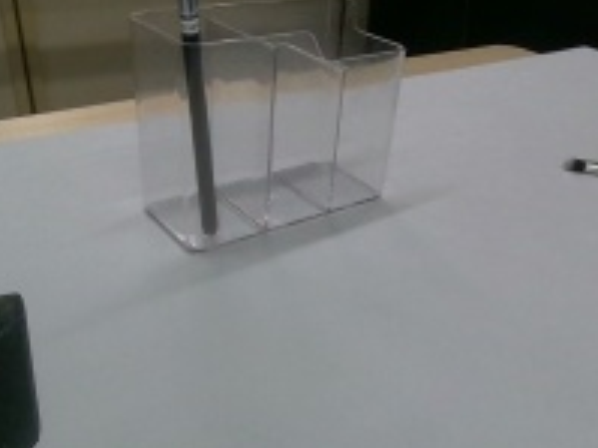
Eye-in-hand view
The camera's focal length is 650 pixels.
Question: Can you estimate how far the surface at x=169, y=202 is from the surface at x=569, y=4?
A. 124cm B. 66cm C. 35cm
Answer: A.

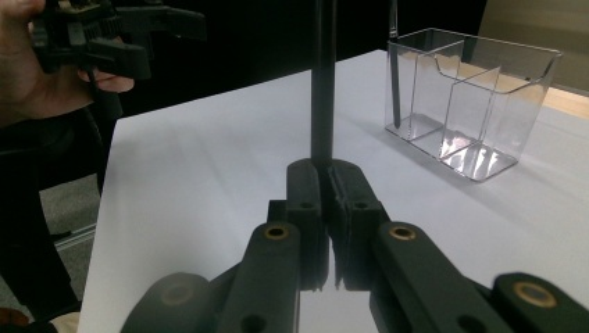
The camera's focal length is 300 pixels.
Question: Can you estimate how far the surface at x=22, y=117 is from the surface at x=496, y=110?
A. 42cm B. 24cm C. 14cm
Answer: A.

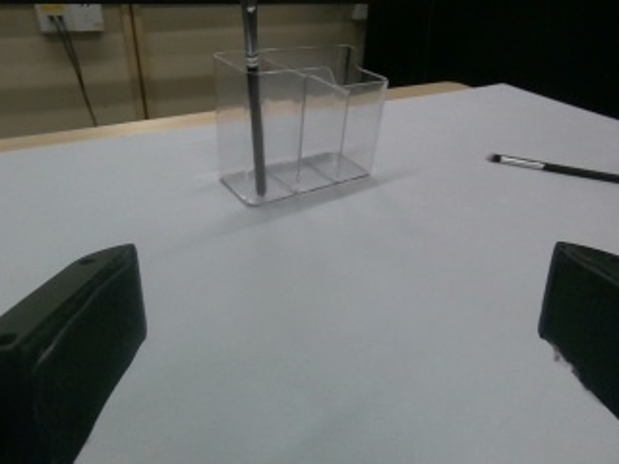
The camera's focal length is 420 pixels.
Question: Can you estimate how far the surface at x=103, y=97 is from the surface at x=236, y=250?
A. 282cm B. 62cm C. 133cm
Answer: C.

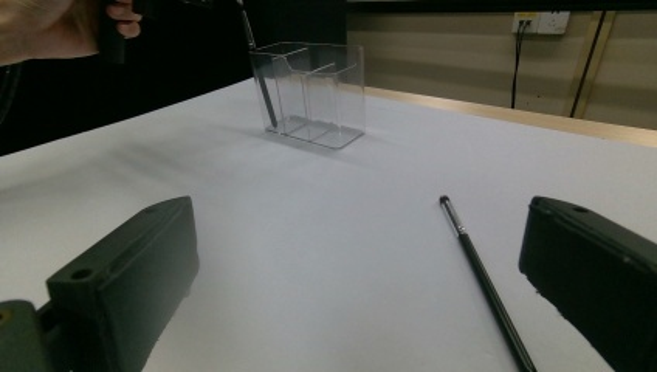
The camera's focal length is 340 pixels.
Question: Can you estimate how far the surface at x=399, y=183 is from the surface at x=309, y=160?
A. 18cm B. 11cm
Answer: B.

